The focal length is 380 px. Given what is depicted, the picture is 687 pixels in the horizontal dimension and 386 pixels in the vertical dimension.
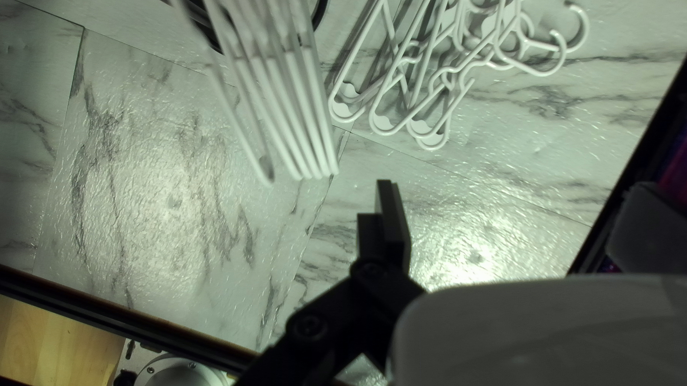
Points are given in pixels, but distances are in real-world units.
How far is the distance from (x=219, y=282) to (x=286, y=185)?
0.496 ft

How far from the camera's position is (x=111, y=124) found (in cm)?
44.5

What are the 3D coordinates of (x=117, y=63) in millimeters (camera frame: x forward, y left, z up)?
(429, 248, 153)

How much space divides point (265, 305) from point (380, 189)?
40.1 cm

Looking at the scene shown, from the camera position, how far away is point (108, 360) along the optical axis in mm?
525

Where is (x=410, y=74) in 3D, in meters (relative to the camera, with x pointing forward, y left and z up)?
(0.424, -0.070, 0.139)

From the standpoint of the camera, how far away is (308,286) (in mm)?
488

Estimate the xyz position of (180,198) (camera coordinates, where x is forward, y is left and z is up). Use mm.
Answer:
(464, 194, 5)

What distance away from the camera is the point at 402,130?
1.452 feet

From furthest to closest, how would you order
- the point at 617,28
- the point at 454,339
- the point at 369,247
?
the point at 617,28, the point at 369,247, the point at 454,339

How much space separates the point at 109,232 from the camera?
1.560 ft

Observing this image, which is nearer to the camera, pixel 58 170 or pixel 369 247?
pixel 369 247

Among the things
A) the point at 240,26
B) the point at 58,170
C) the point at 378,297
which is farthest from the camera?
the point at 58,170

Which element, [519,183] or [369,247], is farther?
[519,183]

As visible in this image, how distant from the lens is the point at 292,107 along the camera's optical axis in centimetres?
20.5

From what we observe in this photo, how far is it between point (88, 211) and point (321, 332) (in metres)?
0.480

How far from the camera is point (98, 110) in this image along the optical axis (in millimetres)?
441

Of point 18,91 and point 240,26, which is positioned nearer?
point 240,26

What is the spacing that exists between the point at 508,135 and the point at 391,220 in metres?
0.369

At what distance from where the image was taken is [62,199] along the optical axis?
466 mm

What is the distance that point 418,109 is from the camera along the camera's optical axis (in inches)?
16.21

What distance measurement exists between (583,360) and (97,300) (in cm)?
56.5

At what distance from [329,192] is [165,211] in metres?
0.196
